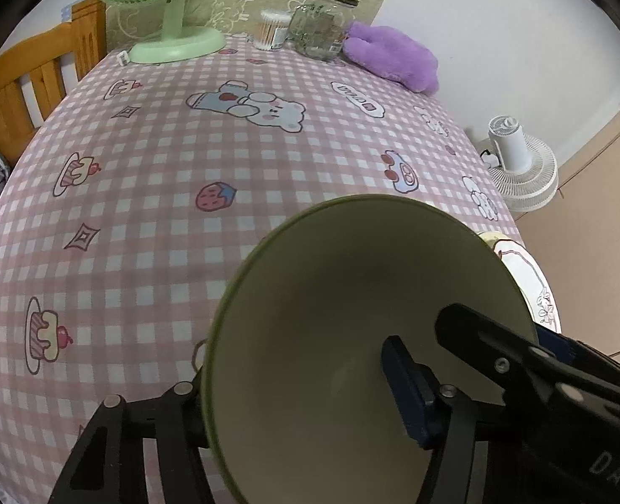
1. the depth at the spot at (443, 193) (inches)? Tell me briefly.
The spot at (443, 193) has a depth from the camera of 11.1 inches.
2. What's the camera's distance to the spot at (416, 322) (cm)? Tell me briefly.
Looking through the camera, the spot at (416, 322) is about 11.6 centimetres away.
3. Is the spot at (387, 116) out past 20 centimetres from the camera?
Yes.
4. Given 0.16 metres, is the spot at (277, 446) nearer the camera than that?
Yes.
